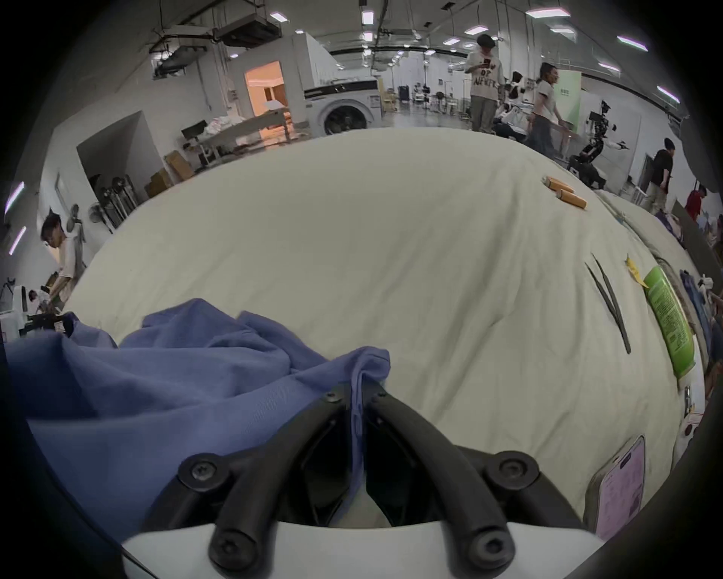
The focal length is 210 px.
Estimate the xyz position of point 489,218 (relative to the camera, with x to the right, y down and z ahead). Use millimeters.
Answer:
(152, -85, 217)

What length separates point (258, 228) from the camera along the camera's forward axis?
0.845ft

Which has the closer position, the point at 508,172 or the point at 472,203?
the point at 472,203

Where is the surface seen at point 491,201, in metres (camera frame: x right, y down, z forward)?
(0.178, -0.122, 0.244)

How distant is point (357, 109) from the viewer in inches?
51.91

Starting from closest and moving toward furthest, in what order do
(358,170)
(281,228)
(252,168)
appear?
(281,228) < (358,170) < (252,168)

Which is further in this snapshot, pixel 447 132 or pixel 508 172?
pixel 447 132

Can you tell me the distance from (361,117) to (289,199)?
5.515ft

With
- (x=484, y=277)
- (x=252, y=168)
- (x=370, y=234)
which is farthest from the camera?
(x=252, y=168)

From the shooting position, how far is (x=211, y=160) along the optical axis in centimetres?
399.1

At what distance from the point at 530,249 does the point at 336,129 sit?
76.87 inches

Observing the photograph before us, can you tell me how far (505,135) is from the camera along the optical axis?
9.029 ft

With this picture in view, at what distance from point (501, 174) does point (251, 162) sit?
70.0 cm

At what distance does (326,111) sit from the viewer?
129.5 cm

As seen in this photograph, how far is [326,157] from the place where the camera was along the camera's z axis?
0.43 meters

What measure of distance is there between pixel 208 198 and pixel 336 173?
33.8cm

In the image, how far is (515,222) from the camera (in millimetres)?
211

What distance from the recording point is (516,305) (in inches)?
6.01

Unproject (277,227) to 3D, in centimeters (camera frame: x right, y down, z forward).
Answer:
(-10.7, -8.0, 25.2)

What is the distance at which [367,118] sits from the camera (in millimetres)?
1353

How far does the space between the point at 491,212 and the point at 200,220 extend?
1.582 ft

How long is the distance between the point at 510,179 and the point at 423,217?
247 mm

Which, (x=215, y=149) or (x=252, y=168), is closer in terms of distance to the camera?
(x=252, y=168)
